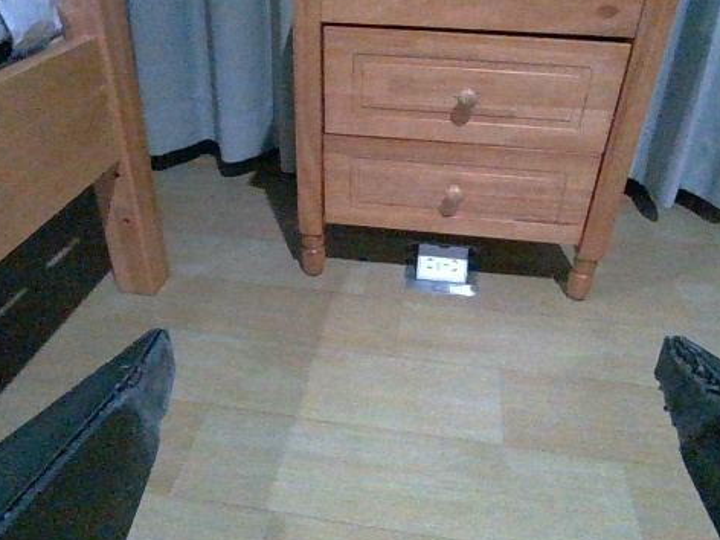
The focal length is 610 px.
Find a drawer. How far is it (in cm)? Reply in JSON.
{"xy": [397, 83], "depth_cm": 79.6}
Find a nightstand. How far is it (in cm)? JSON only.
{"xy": [475, 70], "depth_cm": 76.9}
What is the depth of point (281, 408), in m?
0.738
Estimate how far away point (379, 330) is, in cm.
86.2
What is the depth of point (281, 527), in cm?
60.5
